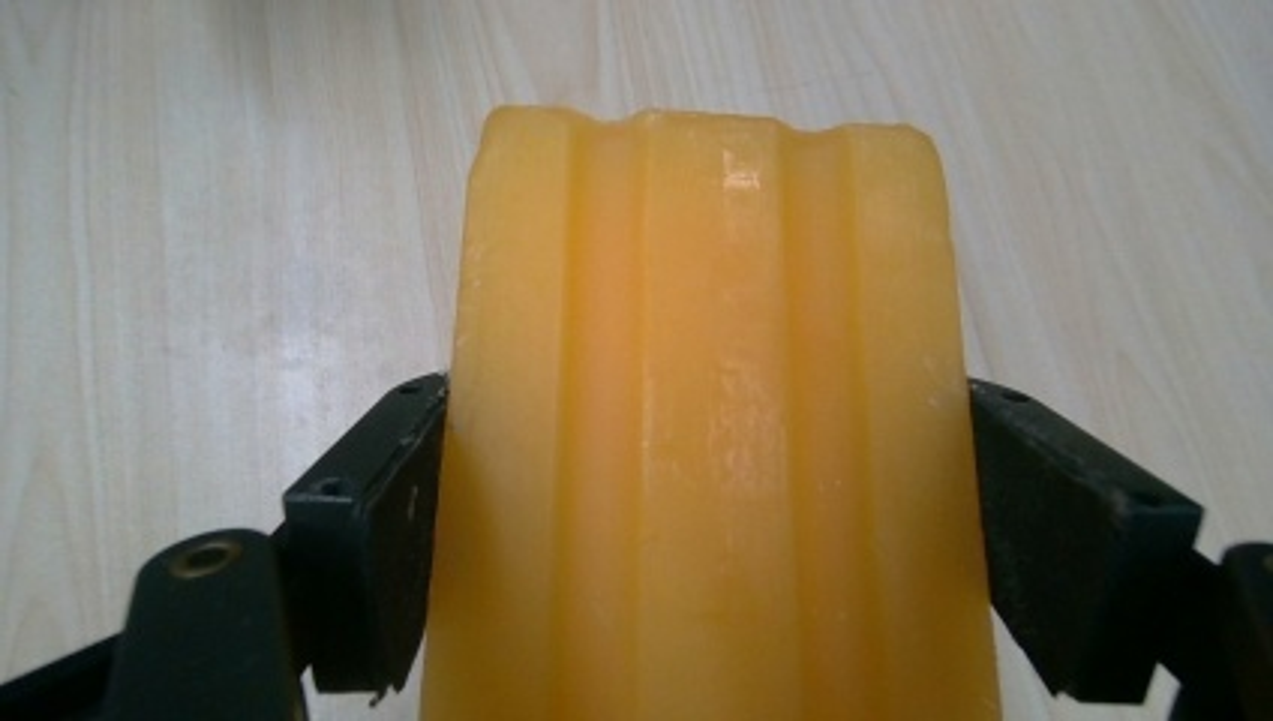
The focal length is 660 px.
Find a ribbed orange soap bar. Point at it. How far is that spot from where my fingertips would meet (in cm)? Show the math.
Where the fingertips would meet: at (687, 398), depth ≈ 11.2 cm
Ribbed orange soap bar: at (710, 560), depth ≈ 7.8 cm
Forward = object depth − fingertip depth = 7.8 − 11.2 = -3.4 cm
Right of the fingertips ≈ 0.0 cm
Down from the fingertips ≈ 1.7 cm
Distance = √(forward² + right² + down²) = √((-3.4)² + 0.0² + 1.7²) = 3.8 cm
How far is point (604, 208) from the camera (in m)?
0.089
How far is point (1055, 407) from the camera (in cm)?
22.7
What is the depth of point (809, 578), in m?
0.079
